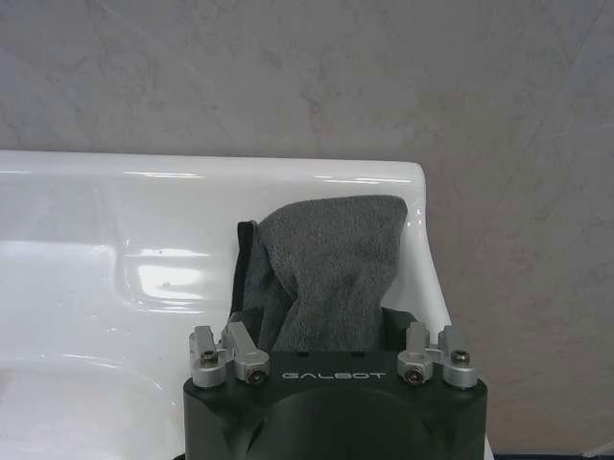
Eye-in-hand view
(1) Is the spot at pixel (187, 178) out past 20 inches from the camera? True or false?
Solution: false
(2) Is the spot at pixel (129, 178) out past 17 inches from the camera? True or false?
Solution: false
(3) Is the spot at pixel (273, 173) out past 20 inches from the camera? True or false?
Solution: false
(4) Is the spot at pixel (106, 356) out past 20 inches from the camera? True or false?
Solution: false
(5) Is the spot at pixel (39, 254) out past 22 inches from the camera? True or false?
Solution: false
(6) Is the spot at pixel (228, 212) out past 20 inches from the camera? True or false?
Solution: false
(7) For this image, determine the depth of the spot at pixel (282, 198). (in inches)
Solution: around 10.6 inches
